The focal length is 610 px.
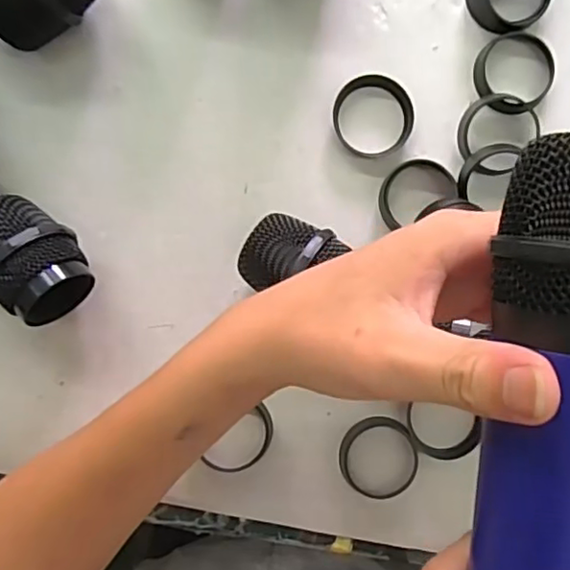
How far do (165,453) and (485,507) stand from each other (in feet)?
0.434

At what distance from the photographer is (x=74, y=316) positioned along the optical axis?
341 millimetres

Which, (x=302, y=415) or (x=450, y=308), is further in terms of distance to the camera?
(x=302, y=415)

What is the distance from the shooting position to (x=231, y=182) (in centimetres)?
34.1

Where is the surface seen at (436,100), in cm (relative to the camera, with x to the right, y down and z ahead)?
(8.7, -10.4, 33.9)

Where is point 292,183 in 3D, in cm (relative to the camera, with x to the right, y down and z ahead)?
(0.6, -5.6, 34.0)

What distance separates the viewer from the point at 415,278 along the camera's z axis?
0.197 metres

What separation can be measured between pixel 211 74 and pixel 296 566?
1.103 ft

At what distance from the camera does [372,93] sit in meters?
0.340

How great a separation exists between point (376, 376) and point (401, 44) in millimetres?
230

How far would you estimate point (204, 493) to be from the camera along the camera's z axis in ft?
1.122

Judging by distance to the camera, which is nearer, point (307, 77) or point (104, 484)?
point (104, 484)

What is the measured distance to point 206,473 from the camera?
0.341m

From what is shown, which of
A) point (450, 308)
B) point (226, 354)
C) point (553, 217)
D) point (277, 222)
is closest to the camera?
point (553, 217)

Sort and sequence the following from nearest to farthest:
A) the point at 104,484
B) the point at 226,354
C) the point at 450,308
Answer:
the point at 450,308, the point at 226,354, the point at 104,484

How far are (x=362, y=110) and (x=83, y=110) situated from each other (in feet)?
0.500

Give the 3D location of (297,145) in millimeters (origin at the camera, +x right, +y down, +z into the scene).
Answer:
(9, -78, 340)

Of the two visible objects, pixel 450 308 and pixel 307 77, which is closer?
pixel 450 308

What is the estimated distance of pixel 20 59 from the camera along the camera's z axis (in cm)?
34.3

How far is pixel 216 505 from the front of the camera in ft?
1.122

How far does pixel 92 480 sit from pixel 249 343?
0.099 metres

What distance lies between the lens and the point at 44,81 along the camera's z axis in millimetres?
344

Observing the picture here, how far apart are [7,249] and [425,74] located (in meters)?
0.236
